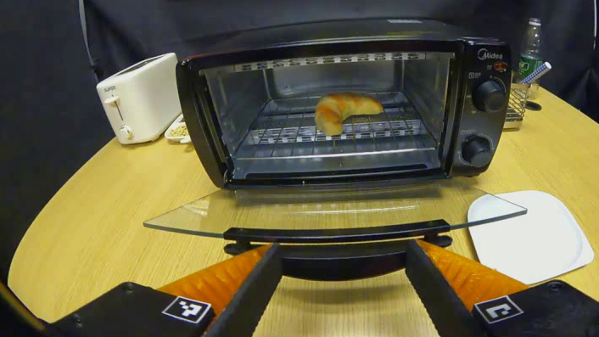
How far does the spot at 564,78 lie from the point of view of this shot in mm?
Answer:
approx. 493 millimeters
I need to know if the white plate seen at 530,237 is closer than 100 millimeters to the camera.
Answer:
no
Do you think the spot at 494,78 or the electric oven seen at 352,109 is closer to the camera?
Answer:
the spot at 494,78
What distance separates the spot at 540,249 from the camera in mm?
Answer:
approx. 179 millimeters
Which is at a greater distance from the camera, the spot at 455,35 or the spot at 183,108?
Answer:
the spot at 183,108
I'd like to know how much farther the spot at 290,142 is than the spot at 253,239 from where the camera is. In mm, please.
Answer:
approx. 187 millimeters
Between the white plate seen at 530,237 and the electric oven seen at 352,109, what's the distance in mm?
Answer:
approx. 285 millimeters
